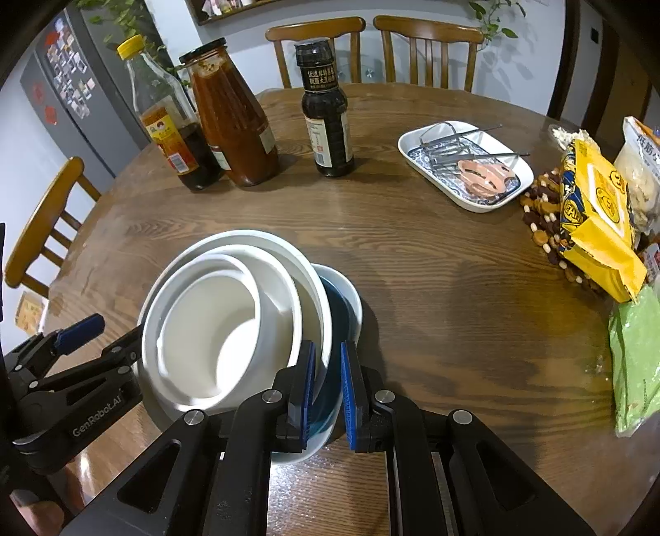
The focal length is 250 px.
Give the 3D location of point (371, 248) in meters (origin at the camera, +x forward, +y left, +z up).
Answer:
(0.217, -0.038, 0.029)

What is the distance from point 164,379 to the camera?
0.366 ft

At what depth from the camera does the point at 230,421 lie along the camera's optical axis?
0.069 m

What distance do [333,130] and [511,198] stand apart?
0.188 m

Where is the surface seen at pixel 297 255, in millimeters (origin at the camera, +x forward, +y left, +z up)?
(131, 16, 14)

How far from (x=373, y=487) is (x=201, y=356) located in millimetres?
146

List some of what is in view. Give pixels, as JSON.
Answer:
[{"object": "blue-lined bowl", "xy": [334, 330]}]

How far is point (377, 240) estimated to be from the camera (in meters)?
0.219

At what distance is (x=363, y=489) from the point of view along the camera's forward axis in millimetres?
131

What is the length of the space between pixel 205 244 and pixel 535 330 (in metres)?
0.263

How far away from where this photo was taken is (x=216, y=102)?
0.183 m

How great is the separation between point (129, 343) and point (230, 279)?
0.079 metres

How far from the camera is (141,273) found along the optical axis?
0.830ft

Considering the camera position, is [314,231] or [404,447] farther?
[314,231]

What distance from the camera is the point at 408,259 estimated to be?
20.6 centimetres

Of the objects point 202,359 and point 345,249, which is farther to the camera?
point 345,249

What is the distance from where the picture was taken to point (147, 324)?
122 millimetres

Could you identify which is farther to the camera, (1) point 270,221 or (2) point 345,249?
(1) point 270,221
